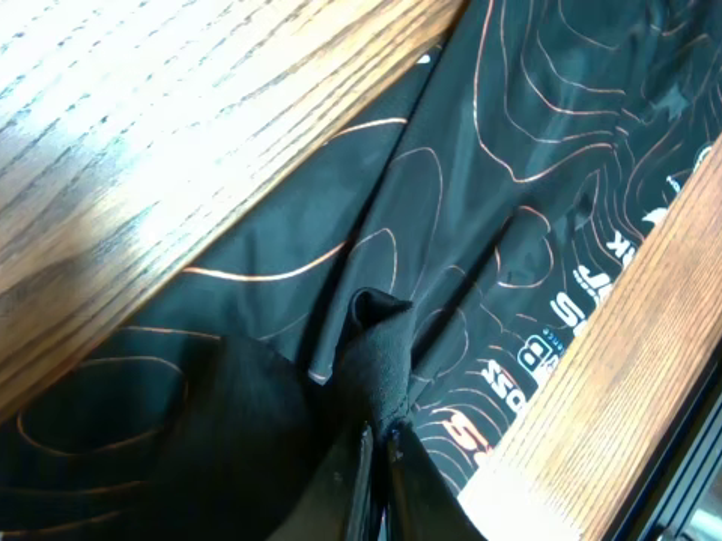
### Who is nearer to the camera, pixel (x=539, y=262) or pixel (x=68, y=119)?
pixel (x=68, y=119)

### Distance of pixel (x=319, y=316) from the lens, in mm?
approx. 185mm

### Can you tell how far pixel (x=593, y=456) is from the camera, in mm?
approx. 307mm

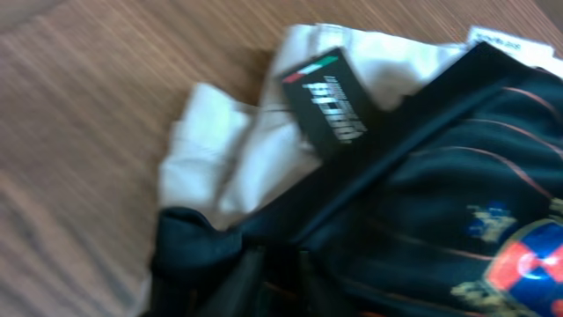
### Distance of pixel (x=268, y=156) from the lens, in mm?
approx. 120mm

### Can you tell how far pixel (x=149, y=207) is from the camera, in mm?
approx. 132mm

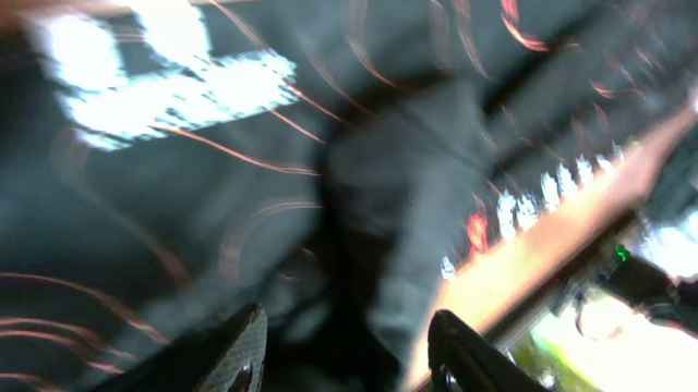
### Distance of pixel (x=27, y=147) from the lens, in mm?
approx. 75mm

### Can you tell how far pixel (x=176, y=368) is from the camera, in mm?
approx. 59mm

